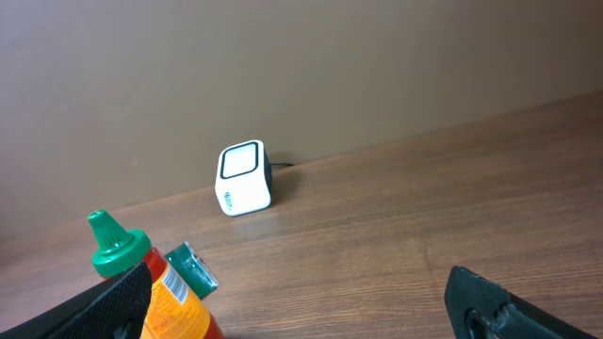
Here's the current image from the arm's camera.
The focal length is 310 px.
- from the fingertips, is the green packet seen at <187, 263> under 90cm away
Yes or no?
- Yes
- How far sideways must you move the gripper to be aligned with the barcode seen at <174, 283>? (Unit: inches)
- Left 4.0in
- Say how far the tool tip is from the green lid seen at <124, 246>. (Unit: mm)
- 177mm
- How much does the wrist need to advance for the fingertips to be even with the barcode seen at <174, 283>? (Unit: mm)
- 116mm
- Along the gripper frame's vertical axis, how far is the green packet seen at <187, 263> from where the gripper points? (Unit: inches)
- Down 9.2in
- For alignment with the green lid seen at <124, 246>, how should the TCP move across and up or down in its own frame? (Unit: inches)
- Left 5.0in and down 2.8in
